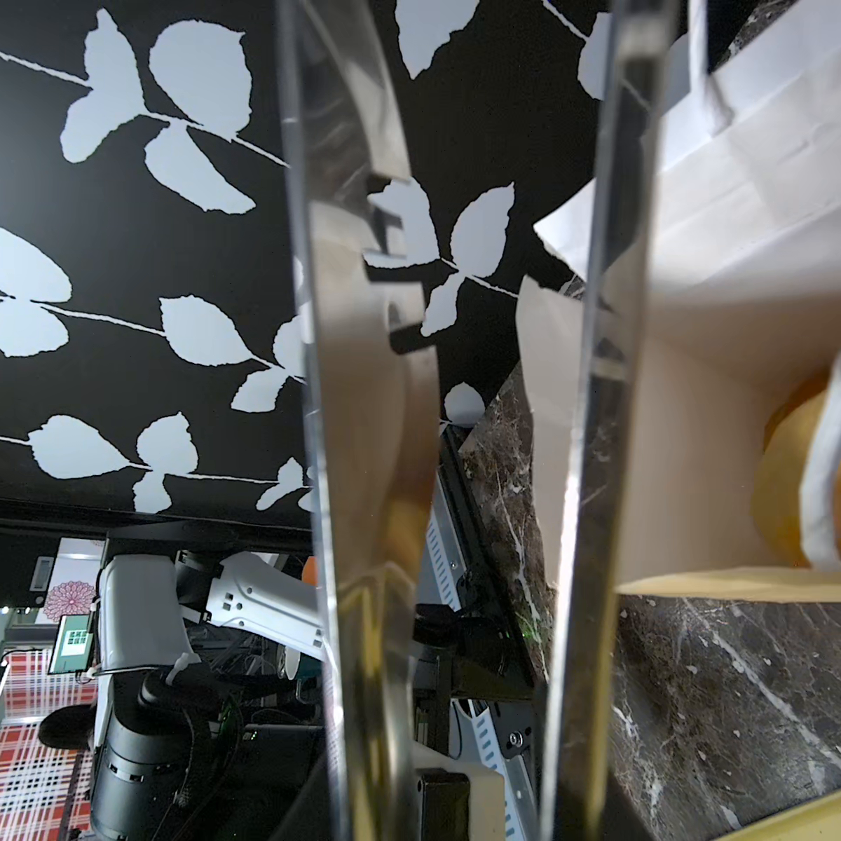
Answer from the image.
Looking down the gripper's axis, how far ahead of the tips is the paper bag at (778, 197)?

10.2 centimeters.

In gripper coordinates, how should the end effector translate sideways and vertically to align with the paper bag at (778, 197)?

Right by 10.0 centimeters; up by 8.4 centimeters.

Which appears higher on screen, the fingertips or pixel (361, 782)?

The fingertips.

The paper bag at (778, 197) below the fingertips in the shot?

No.

